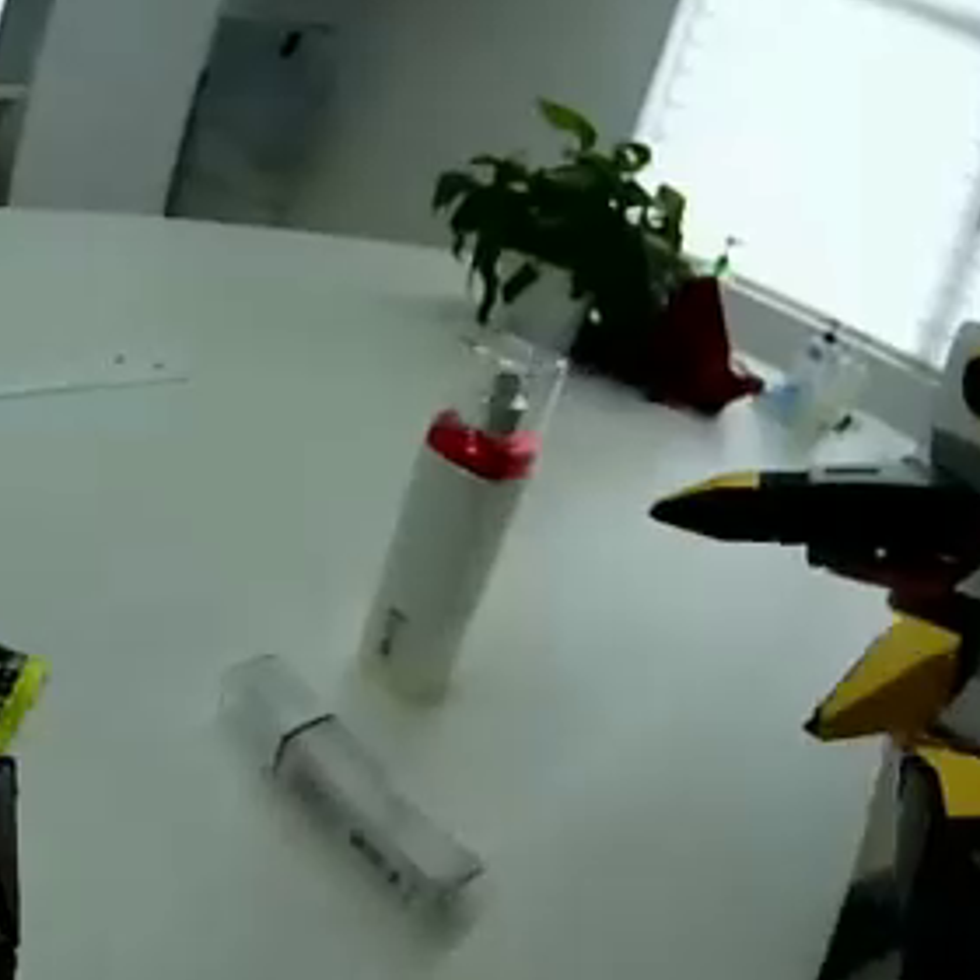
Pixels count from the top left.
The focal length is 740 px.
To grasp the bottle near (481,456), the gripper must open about 43 millimetres.
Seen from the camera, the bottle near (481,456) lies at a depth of 287 millimetres.
